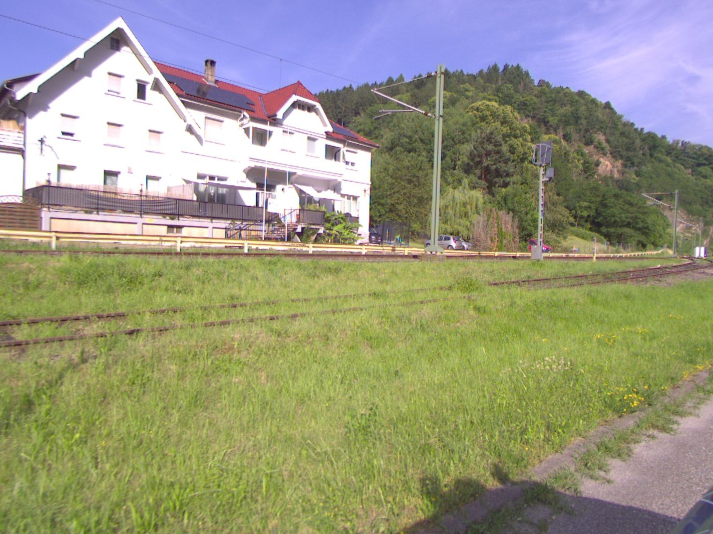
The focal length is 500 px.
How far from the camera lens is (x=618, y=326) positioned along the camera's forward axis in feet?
30.3

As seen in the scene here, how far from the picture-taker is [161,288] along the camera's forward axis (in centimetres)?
1004

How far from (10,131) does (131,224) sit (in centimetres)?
738

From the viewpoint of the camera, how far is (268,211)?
30.9 m

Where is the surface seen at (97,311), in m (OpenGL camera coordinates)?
(-4.13, -0.69, -7.62)

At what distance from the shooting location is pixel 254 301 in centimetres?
877

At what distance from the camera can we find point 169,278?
1045cm

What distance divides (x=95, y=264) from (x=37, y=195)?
15622 millimetres

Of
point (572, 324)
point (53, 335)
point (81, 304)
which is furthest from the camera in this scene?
point (572, 324)

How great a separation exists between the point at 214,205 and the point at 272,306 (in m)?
21.1

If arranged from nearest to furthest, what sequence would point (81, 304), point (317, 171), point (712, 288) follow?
point (81, 304) < point (712, 288) < point (317, 171)

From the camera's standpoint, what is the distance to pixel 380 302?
30.2 feet

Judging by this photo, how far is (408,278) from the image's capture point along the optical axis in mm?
14521

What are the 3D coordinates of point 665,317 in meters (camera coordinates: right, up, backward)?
(6.27, -0.99, -10.65)

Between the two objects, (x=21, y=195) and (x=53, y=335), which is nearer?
(x=53, y=335)

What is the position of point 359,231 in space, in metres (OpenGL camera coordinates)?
(0.20, 2.91, -41.66)

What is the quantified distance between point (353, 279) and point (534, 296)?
14.5ft

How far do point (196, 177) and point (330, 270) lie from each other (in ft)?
65.7

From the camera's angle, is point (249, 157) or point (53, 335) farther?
point (249, 157)

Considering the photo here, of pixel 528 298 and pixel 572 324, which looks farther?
pixel 528 298

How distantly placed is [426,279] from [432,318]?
5182mm

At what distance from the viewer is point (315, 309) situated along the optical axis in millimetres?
8326

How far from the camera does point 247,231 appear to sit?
29.9 metres
